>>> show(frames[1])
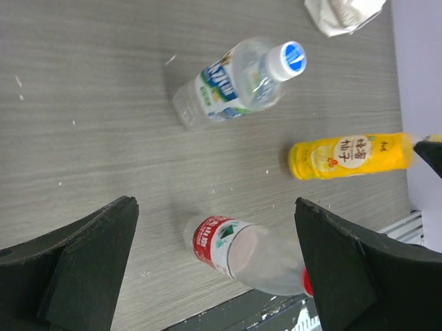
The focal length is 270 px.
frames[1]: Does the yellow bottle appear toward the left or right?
Right.
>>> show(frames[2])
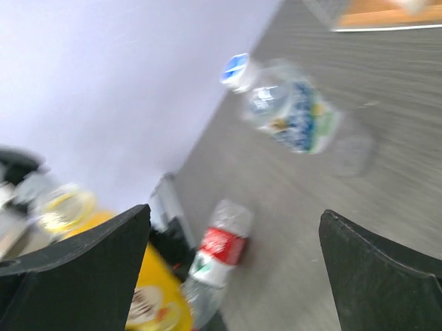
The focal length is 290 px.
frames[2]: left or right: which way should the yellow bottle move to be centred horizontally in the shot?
Right.
